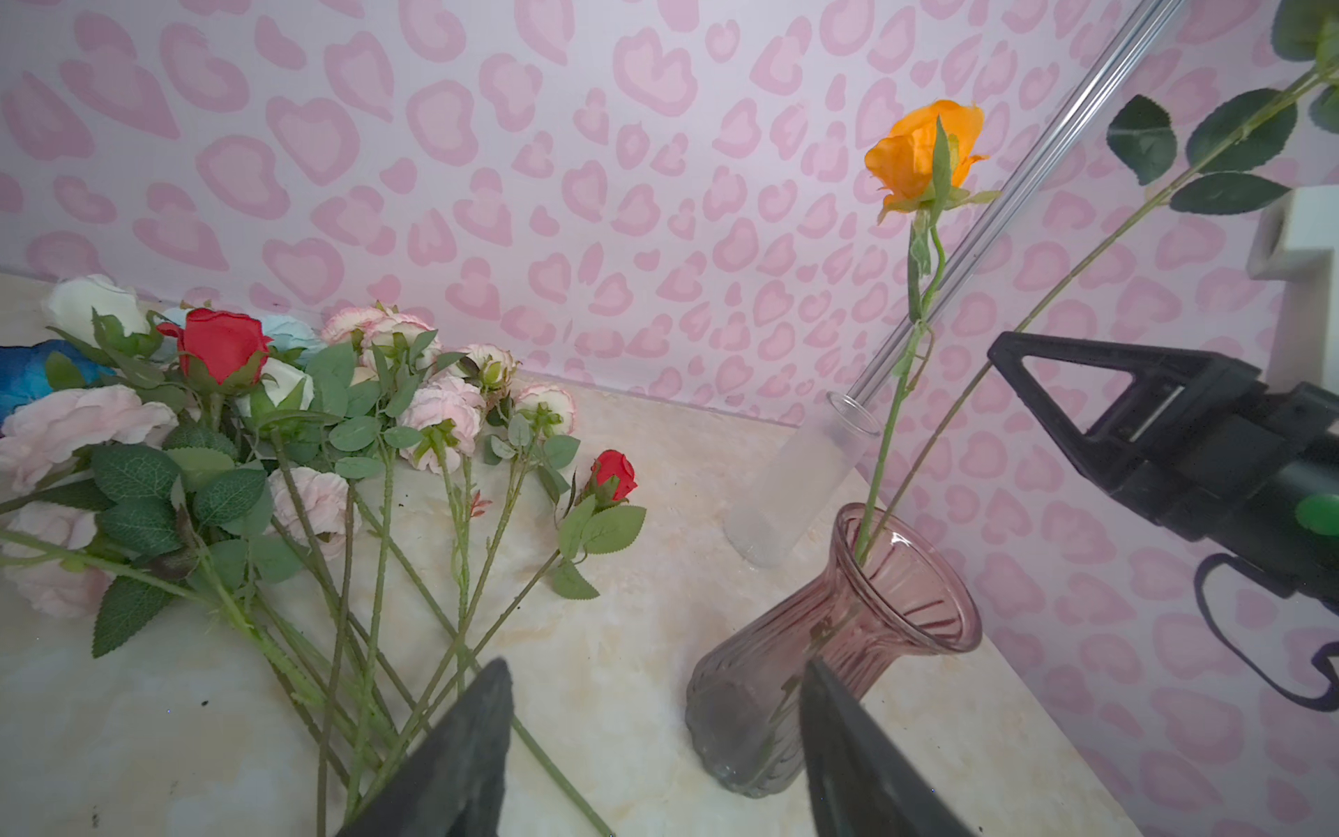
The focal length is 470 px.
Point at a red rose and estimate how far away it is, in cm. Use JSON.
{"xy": [220, 338], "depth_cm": 32.7}
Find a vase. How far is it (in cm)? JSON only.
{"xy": [862, 617], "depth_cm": 26.6}
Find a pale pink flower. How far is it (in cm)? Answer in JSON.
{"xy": [95, 425], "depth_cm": 27.4}
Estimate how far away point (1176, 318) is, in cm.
58.5
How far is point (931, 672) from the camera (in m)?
0.553
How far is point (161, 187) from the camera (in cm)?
44.1
